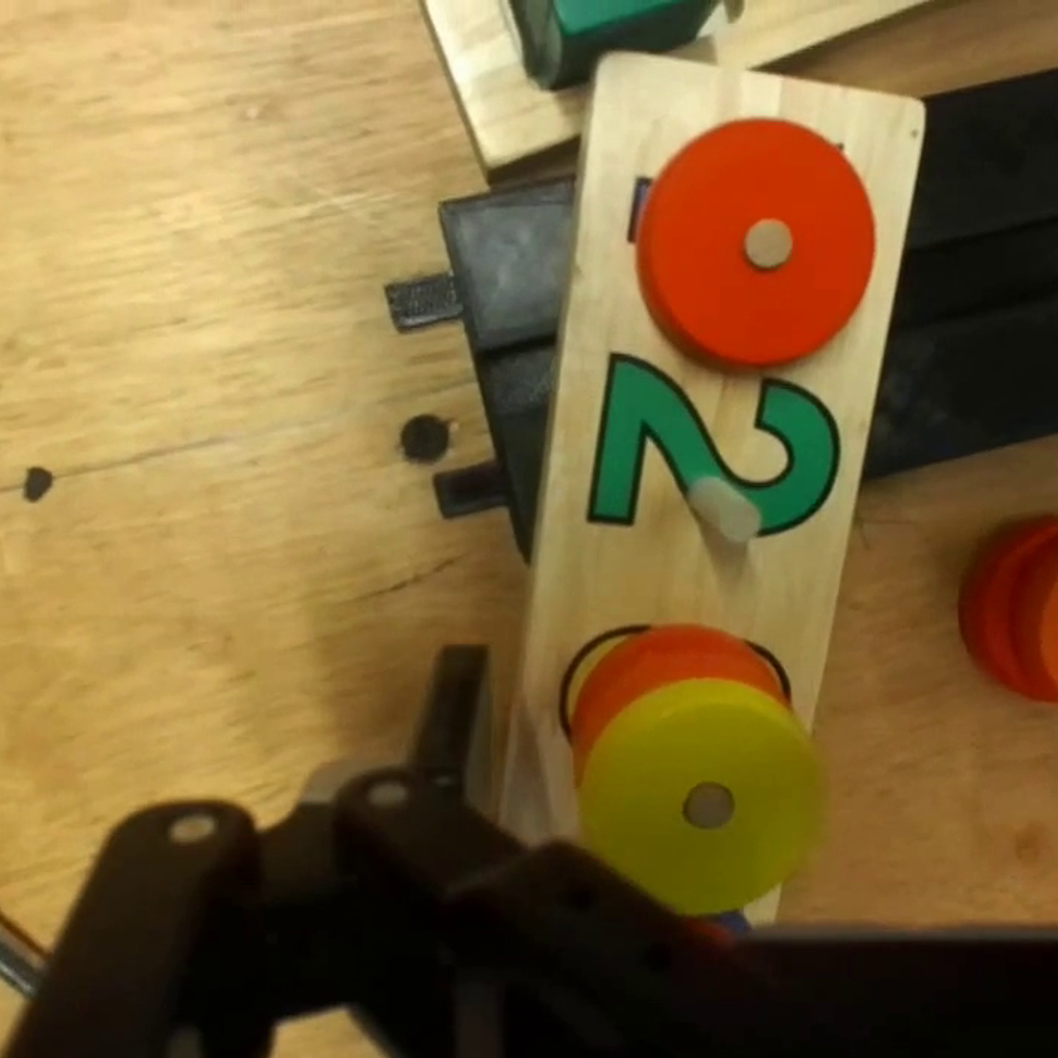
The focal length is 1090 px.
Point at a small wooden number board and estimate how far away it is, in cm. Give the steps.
Pixel: (672, 422)
Edge pixels: (549, 440), (856, 492)
Apparent size = √((856 - 549)² + (492 - 440)²) = 311 px
True size ≈ 5.3 cm
Distance from the camera = focal length · true size / apparent size = 1090 · 5.3 / 311 = 18.6 cm
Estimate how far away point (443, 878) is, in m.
0.098
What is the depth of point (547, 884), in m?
0.093
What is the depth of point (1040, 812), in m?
0.230
